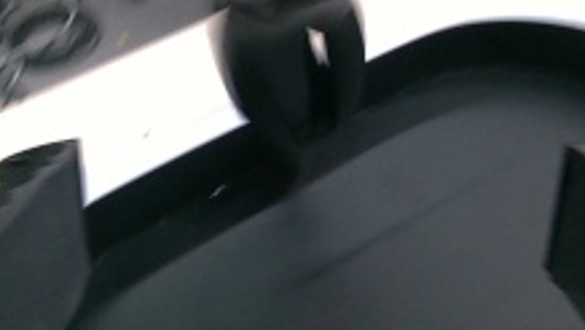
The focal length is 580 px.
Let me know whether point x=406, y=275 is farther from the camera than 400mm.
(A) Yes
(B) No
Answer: (B)
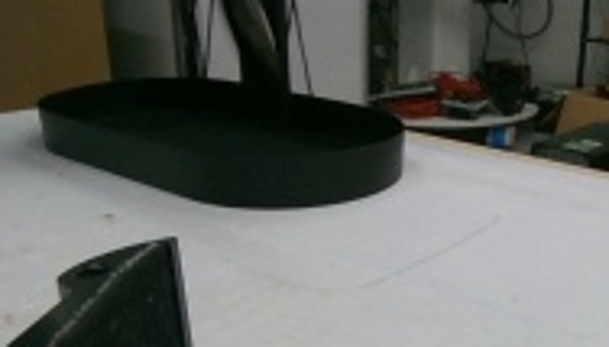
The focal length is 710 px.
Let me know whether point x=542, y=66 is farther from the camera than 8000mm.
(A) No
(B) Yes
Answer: (A)
